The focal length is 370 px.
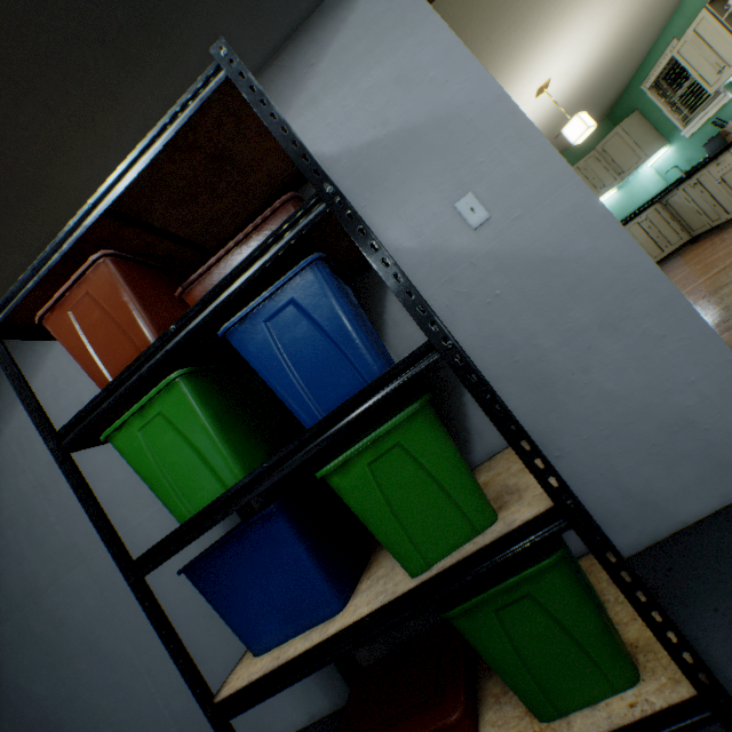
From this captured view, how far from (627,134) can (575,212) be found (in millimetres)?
6156

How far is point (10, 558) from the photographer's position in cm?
207

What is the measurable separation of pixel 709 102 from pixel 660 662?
6.58m

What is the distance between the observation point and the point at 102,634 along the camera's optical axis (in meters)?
1.93

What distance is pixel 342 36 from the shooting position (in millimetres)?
1521

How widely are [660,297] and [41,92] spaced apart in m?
2.22

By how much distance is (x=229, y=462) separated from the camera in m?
1.07

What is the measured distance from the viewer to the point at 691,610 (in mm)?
1028

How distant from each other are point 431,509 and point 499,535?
0.17 meters

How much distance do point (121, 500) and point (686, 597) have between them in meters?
2.33

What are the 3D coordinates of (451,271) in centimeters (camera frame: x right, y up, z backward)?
(34, 37, -145)

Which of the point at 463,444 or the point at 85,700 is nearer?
the point at 463,444

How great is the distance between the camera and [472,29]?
249cm

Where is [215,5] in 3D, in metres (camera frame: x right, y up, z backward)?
(-0.54, 1.29, -1.31)

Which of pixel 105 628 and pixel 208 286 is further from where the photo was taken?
pixel 105 628

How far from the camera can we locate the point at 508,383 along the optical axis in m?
1.42

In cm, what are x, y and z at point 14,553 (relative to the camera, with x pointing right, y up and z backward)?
(-198, -105, -206)

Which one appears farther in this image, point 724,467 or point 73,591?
point 73,591

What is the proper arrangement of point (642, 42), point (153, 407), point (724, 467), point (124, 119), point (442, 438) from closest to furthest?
point (442, 438)
point (153, 407)
point (724, 467)
point (124, 119)
point (642, 42)

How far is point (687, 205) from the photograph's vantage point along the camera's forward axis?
204 inches

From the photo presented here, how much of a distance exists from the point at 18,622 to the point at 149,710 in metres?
0.93

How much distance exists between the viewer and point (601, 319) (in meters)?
1.33

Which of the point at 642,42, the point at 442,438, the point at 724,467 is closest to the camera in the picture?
the point at 442,438
